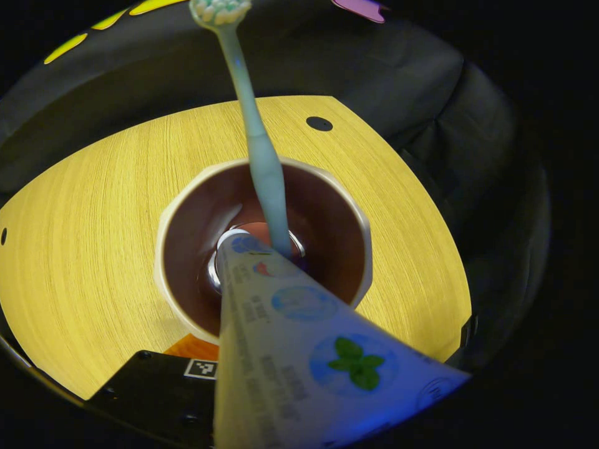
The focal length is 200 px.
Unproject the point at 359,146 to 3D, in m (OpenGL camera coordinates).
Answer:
(0.100, 0.138, -0.284)

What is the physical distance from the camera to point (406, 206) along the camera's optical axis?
0.263 m

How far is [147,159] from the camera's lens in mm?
192

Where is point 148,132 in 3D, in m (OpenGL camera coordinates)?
(-0.219, 0.165, -0.206)

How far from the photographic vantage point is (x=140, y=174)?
183 millimetres

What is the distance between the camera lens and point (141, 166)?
18.7 cm

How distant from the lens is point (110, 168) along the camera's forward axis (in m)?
0.173

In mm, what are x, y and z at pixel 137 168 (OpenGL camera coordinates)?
(-203, 87, -184)

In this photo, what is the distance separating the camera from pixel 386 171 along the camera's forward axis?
0.278m

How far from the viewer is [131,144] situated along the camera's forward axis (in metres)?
0.193

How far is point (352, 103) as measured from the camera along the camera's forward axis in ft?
1.303

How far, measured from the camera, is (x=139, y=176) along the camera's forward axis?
0.596 feet
